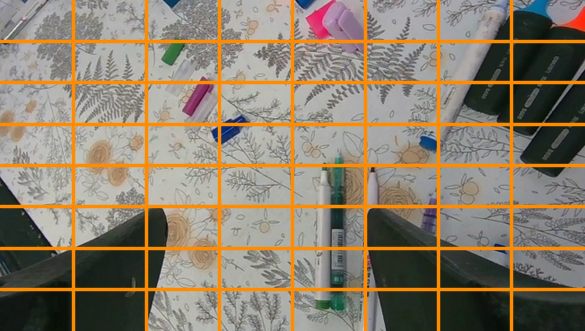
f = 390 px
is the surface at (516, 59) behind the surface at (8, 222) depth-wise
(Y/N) N
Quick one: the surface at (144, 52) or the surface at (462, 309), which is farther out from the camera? Farther: the surface at (144, 52)
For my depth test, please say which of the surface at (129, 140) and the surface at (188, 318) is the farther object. The surface at (129, 140) is further.
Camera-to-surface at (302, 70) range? Looks like 0.357 m.
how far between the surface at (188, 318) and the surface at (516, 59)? Just about 0.326 m.
